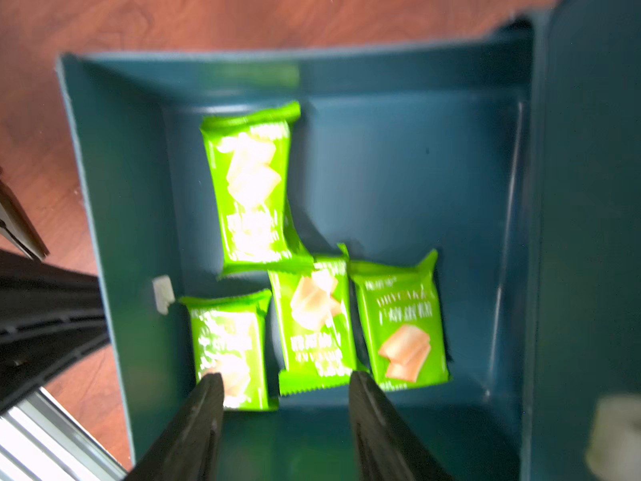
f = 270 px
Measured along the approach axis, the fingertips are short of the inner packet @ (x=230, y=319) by 70 millimetres.
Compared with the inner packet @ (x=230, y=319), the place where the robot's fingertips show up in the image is lower.
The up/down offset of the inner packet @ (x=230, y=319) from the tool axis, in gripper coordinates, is 33 millimetres down.
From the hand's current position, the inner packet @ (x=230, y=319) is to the left.
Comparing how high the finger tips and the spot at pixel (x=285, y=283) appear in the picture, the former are lower.
